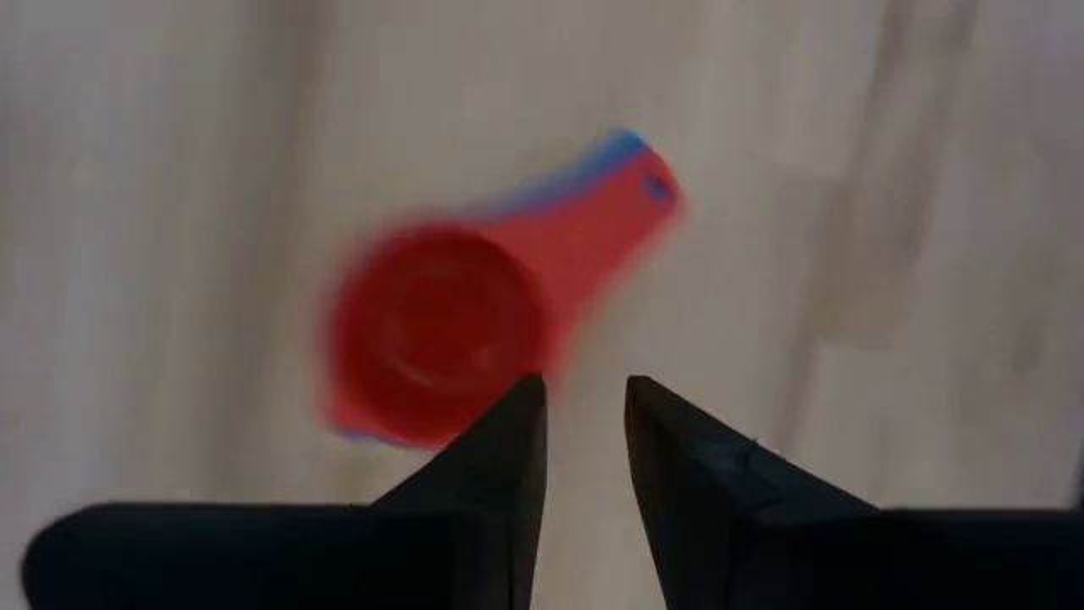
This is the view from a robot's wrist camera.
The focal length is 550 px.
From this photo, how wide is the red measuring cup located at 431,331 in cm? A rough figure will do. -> 8 centimeters
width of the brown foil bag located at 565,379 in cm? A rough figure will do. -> This image doesn't seem to have a brown foil bag in it.
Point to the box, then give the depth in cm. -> I can't find the box in this picture.
